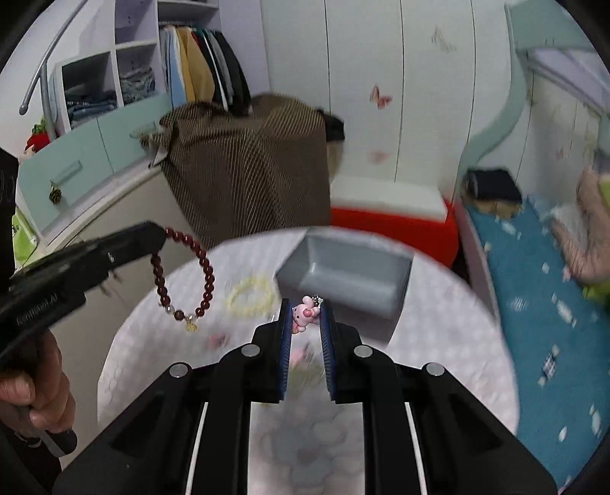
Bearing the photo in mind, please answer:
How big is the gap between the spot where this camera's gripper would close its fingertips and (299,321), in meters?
0.009

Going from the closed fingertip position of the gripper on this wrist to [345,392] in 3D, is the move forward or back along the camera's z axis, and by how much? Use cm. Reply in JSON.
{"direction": "back", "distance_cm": 6.2}

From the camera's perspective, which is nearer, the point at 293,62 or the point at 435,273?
the point at 435,273

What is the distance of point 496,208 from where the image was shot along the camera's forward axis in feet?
2.77

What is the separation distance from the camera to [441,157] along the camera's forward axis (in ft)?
3.57

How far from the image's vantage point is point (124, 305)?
0.66 m

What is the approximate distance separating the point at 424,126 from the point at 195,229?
1.26 meters

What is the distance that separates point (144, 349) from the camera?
0.836ft

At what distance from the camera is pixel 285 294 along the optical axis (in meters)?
0.27

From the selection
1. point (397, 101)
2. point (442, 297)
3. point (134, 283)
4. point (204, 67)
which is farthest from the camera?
point (397, 101)

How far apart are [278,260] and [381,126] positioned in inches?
43.26

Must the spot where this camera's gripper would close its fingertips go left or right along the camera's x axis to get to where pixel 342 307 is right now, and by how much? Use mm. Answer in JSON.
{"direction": "right", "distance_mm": 37}

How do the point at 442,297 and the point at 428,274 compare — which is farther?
the point at 428,274

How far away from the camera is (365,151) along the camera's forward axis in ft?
4.04

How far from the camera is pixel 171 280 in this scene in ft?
1.18

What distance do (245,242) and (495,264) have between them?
33.71 inches

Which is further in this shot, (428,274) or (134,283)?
(134,283)

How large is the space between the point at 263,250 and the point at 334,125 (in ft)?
2.97

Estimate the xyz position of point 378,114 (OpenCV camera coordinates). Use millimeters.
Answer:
(395, -715, 1070)

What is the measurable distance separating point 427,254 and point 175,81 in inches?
57.87

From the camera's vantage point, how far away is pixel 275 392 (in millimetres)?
66

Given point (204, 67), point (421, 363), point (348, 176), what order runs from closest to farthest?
point (421, 363), point (204, 67), point (348, 176)

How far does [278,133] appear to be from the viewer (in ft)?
2.23

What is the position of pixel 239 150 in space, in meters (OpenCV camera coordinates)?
(-0.192, -0.286, 0.631)

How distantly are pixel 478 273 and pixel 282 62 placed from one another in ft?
4.67

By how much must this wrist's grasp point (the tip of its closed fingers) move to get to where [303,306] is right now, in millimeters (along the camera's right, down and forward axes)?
(-2, -1, 10)

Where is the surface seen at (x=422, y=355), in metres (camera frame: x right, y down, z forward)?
(0.138, 0.126, 0.230)
